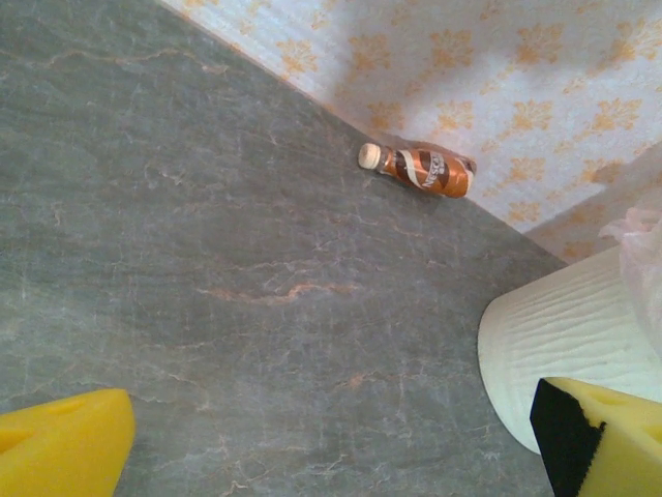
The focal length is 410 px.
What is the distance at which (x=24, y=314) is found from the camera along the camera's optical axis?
302 mm

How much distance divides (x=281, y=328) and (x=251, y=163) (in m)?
0.191

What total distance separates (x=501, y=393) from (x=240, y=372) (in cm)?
32.6

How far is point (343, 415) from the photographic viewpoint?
40.2 centimetres

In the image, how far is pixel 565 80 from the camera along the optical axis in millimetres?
474

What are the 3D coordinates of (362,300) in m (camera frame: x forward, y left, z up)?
(0.469, -0.042, -0.059)

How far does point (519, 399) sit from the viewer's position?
47.6cm

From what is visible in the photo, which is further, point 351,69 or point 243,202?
point 351,69

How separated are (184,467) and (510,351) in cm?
37.7

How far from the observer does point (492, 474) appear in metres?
0.469

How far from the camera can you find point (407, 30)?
0.466 metres

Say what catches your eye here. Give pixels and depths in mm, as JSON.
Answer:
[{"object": "brown bottle", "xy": [419, 168], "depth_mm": 545}]

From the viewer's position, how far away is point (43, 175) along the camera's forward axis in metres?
0.345

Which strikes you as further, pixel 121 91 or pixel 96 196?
pixel 121 91

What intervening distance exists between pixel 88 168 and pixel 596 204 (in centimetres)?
67.8

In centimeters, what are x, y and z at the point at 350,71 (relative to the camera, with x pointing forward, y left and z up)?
(52.2, -3.1, 22.8)

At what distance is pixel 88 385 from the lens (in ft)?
1.001

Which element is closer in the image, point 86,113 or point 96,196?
point 96,196
